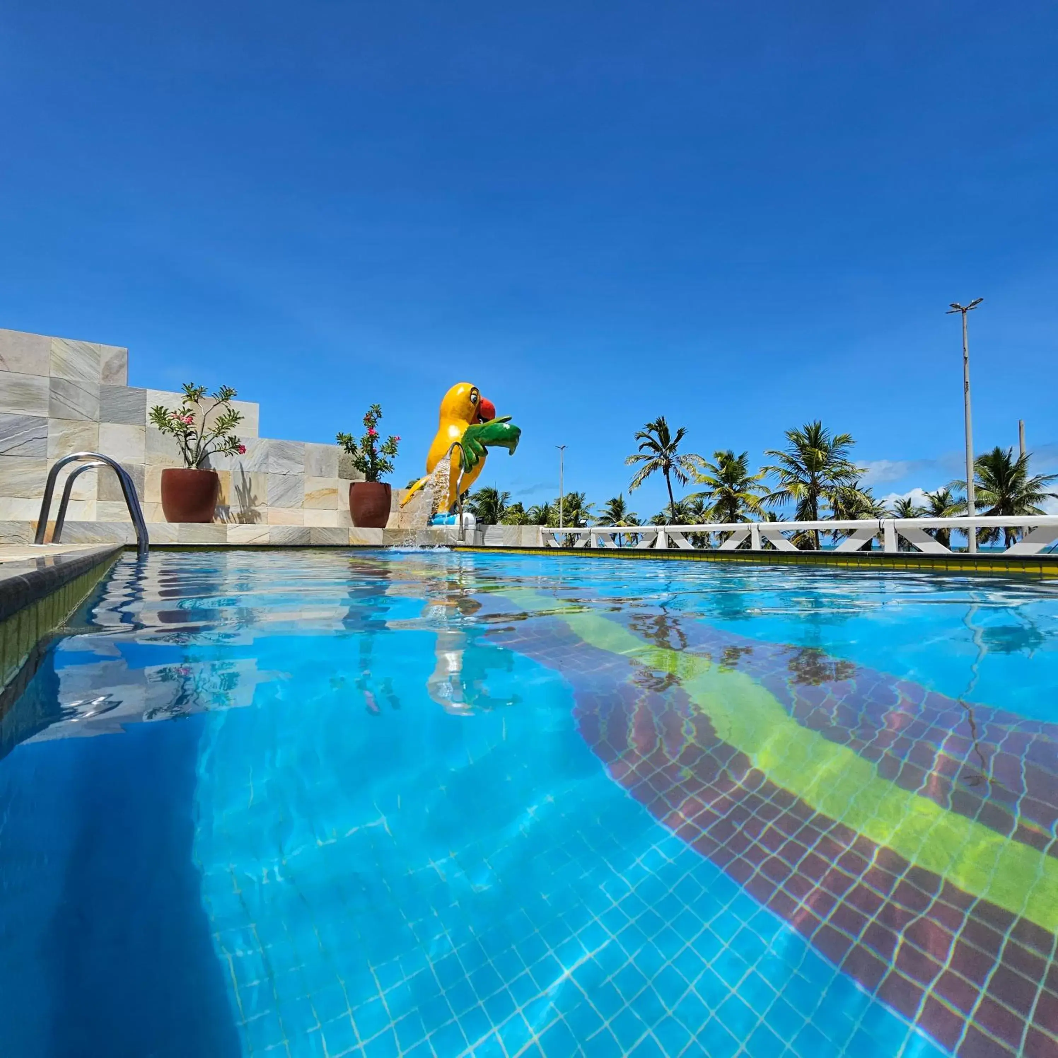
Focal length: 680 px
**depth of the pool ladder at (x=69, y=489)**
464 centimeters

